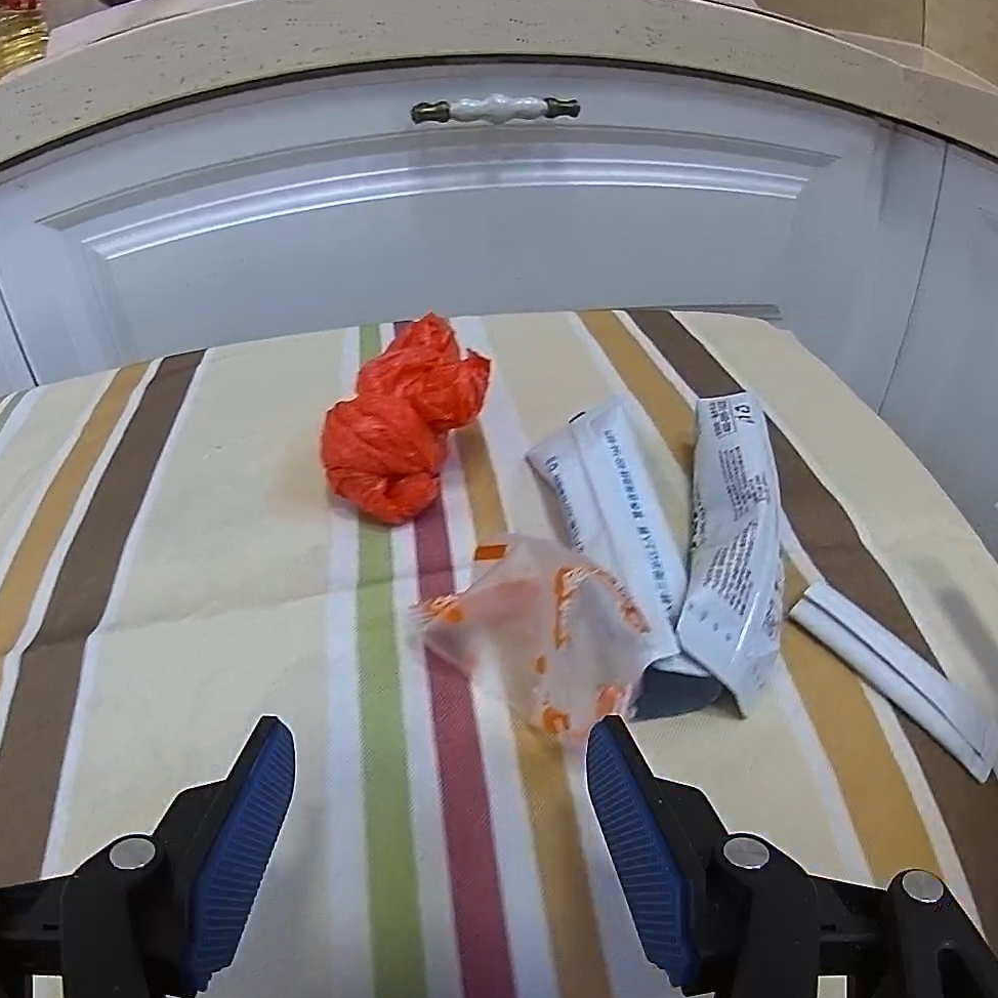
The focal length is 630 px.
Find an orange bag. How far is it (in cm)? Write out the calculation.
Location: (420, 390)
Endpoints: (356, 380), (444, 448)
Size in the image = sqrt((444 - 356)^2 + (448 - 380)^2) = 111 px
Actual size ≈ 4.1 cm
Depth = focal length * actual size / size in the image = 630 * 4.1 / 111 = 23.3 cm
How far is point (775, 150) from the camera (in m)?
0.401
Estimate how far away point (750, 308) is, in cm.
52.2
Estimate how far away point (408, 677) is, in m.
0.182
